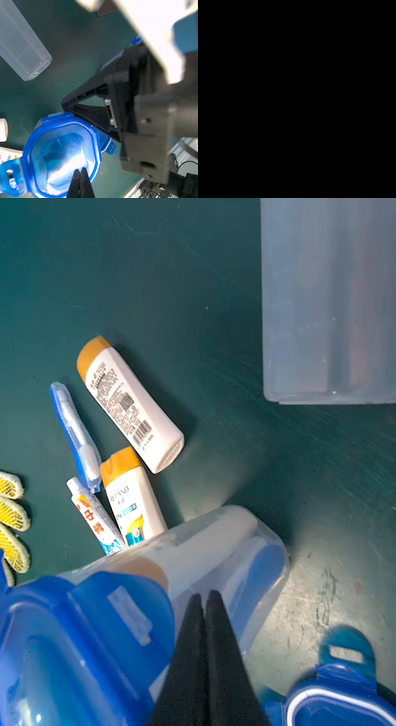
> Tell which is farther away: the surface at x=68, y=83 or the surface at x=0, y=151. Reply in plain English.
Looking at the surface at x=68, y=83 and the surface at x=0, y=151, the one further back is the surface at x=68, y=83.
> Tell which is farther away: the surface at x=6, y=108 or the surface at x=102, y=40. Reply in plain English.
Looking at the surface at x=6, y=108 and the surface at x=102, y=40, the one further back is the surface at x=102, y=40.
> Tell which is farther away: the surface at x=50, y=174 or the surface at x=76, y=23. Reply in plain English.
Looking at the surface at x=50, y=174 and the surface at x=76, y=23, the one further back is the surface at x=76, y=23.
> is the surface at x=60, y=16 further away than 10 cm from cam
Yes
